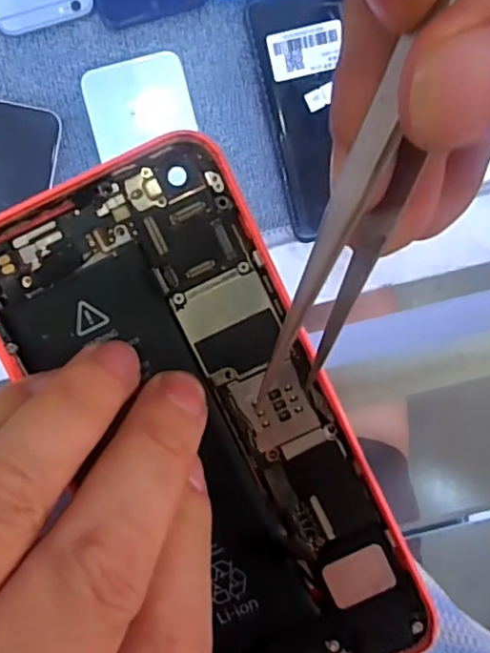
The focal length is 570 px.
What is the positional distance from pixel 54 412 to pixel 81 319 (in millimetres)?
27

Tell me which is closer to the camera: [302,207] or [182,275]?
[182,275]

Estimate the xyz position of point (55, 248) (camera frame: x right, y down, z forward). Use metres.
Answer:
(-0.041, -0.017, 0.118)

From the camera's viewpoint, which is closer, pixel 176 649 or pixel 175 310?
pixel 176 649

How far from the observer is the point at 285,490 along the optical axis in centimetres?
12.7

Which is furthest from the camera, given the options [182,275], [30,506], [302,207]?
[302,207]

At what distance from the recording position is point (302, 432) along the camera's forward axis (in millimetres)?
125

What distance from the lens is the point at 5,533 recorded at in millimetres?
78

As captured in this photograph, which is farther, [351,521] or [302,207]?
[302,207]

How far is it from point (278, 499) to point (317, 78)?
32.9cm

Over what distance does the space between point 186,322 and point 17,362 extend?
0.119 feet

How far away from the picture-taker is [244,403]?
0.12 meters

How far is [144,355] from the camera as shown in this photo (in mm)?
119

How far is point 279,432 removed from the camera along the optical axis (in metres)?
0.12

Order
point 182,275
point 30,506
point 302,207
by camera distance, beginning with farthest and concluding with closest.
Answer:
1. point 302,207
2. point 182,275
3. point 30,506

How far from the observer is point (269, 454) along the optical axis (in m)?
0.12

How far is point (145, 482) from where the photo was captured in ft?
0.30

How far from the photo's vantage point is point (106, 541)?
3.22 inches

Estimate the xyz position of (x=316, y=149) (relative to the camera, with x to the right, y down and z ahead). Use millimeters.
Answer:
(48, -120, 391)

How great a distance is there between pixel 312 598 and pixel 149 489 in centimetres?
5.9

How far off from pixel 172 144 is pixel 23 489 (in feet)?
0.23

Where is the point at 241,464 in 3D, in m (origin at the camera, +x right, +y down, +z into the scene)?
(-0.001, 0.030, 0.125)
